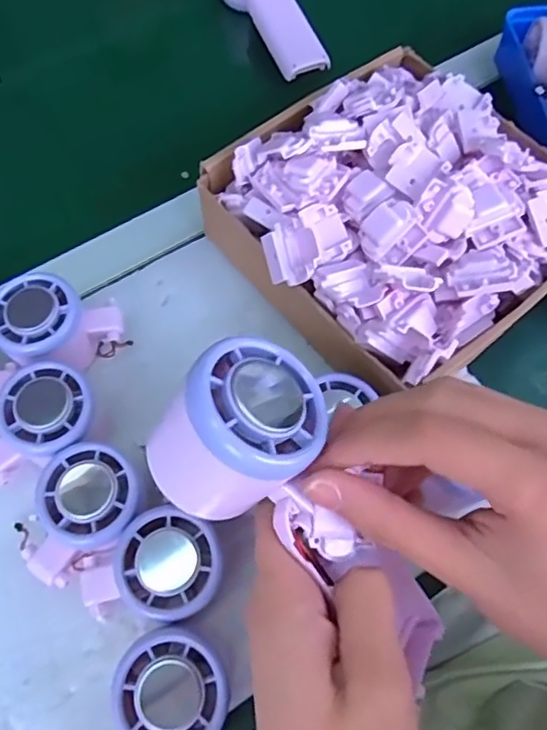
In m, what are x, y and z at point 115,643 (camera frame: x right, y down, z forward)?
(-0.089, 0.156, 0.341)

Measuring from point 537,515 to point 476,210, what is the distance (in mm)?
223

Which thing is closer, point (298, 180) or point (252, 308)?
point (298, 180)

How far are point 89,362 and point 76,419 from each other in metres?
0.069

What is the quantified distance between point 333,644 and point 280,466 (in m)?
0.067

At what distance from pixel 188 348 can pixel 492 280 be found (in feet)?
0.679

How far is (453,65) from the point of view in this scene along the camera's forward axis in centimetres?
55.4

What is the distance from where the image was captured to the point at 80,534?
0.318m

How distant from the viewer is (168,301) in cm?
42.8

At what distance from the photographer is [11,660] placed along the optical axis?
0.336 m

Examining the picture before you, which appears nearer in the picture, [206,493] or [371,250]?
[206,493]

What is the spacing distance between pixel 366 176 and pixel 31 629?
33.2 cm

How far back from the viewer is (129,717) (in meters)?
0.282

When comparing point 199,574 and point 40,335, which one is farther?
point 40,335

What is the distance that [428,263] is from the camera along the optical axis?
36.4 centimetres

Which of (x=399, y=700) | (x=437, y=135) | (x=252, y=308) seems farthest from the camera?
(x=252, y=308)

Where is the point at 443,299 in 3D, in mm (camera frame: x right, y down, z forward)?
(101, -39, 358)

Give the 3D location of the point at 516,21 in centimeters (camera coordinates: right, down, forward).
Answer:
(20.8, -29.4, 51.0)

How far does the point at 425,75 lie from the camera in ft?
1.456

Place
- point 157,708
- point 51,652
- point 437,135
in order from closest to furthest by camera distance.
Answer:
point 157,708 < point 51,652 < point 437,135

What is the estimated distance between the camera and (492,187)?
0.367 m

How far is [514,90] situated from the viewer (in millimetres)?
507

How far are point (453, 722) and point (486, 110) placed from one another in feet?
1.365
